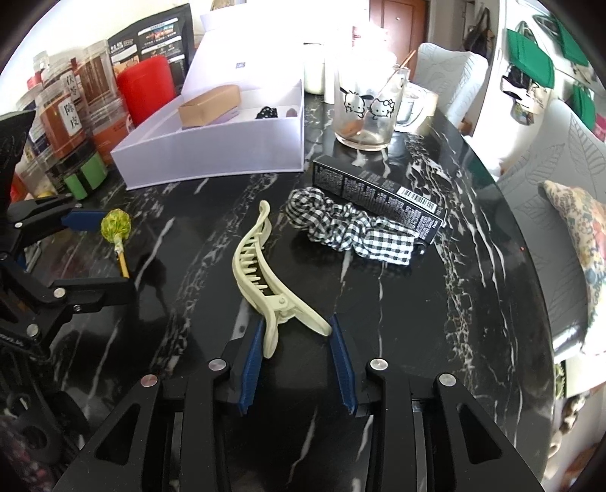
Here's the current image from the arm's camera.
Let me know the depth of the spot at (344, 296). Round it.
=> 0.14 m.
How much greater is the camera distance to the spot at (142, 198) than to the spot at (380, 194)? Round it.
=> 0.05 m.
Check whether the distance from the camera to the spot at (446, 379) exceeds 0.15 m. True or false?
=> False.
